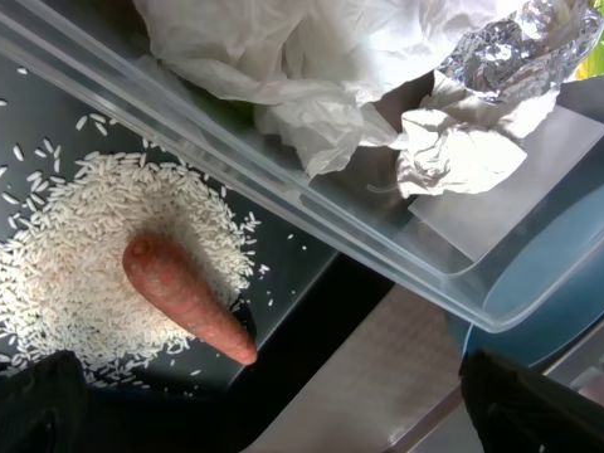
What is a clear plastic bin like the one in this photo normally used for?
It is normally used for storing and organizing items.
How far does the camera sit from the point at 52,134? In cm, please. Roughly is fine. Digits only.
15
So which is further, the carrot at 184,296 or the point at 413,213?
point at 413,213
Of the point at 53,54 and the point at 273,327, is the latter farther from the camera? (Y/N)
Y
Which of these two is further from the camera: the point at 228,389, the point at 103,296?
point at 228,389
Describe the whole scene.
A carrot lies on a pile of white rice grains spread over a dark surface. Next to it is a clear plastic container with crumpled white plastic and silvery foil in it. Dark gripper parts show at the lower edges of the photo.
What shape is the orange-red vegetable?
It is long and tapered, rounded at one end and narrowing toward the other.
